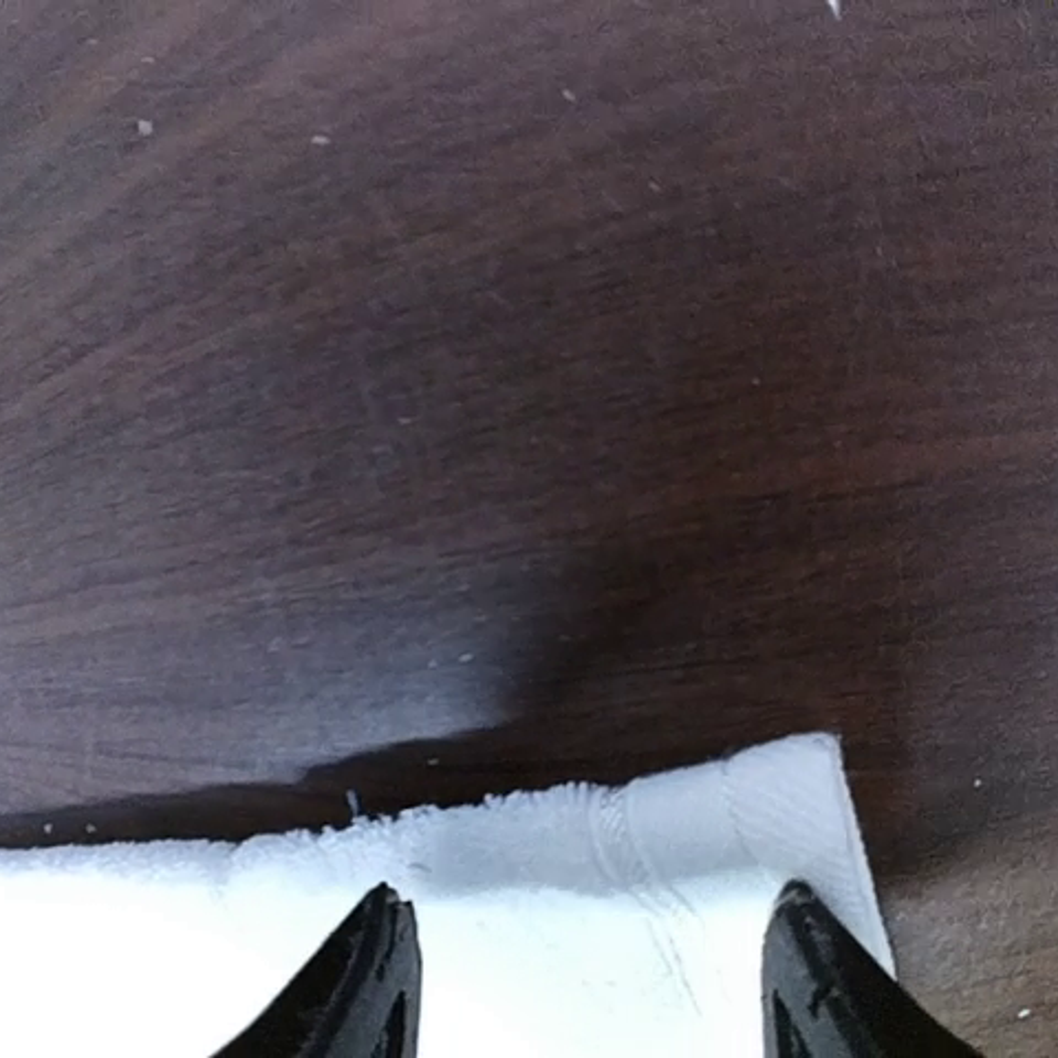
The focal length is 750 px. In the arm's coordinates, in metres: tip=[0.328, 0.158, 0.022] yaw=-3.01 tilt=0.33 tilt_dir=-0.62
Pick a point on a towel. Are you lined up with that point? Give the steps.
Towel: at (591, 915)
Spot straight below the gripper: (595, 904)
Offset right in the image ≈ 0.000 m
Offset up in the image ≈ -0.003 m
Image right, in the arm's axes = (cos(yaw), sin(yaw)) = (cos(-3.01), sin(-3.01)) = (-0.991, -0.131)
Image up, in the arm's axes = (-sin(yaw), cos(yaw)) = (0.131, -0.991)
Move = offset right × image right + offset up × image up = 0.000 × (-0.991, -0.131) + (-0.003) × (0.131, -0.991) = (0.000, 0.003) m
Target = tip + move = (0.328, 0.158) + (0.000, 0.003) = (0.328, 0.161) m
Distance to move = √(0.000² + 0.003²) = 0.003 m
Lined up (within 0.02 m)? 0.003 < 0.02, so yes
